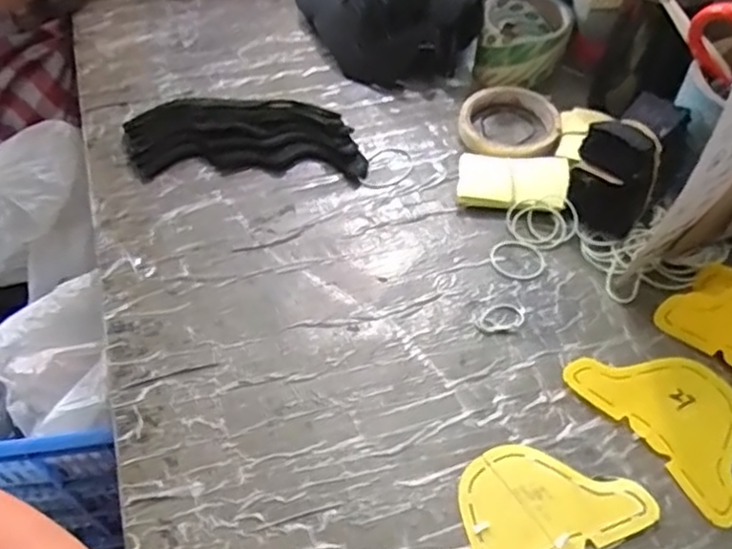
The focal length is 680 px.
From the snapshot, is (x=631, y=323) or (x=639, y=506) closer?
(x=639, y=506)

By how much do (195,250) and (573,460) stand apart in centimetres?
33.6

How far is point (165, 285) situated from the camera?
54.4 centimetres

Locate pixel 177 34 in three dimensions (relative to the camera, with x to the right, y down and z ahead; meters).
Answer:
(-0.212, -0.267, 0.756)

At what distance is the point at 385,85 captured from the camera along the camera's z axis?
69.7 cm

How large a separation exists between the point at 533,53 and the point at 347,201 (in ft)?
0.768

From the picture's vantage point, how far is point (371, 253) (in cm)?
57.0

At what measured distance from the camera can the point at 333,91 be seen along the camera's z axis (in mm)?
697

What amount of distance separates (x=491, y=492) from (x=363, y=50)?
0.461 meters

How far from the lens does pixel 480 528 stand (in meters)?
0.426

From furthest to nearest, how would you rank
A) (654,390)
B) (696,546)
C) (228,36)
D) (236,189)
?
(228,36) → (236,189) → (654,390) → (696,546)

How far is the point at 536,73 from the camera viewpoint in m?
0.678

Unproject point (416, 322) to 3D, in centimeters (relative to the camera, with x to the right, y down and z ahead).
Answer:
(3.9, 3.8, 52.7)

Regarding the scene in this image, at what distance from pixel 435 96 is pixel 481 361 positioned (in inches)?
12.04

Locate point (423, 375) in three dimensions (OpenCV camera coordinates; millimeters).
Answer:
(42, 75, 497)

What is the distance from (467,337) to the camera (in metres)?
0.519

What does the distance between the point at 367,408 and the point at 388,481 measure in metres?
0.056

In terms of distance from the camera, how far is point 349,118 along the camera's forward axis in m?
0.664

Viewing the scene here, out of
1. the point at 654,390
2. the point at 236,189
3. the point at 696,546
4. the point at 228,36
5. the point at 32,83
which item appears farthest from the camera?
the point at 32,83

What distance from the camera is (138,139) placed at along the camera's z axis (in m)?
0.634

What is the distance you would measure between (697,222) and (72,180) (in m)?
0.657

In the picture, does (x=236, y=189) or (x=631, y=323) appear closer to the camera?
(x=631, y=323)

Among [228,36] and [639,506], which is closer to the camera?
[639,506]
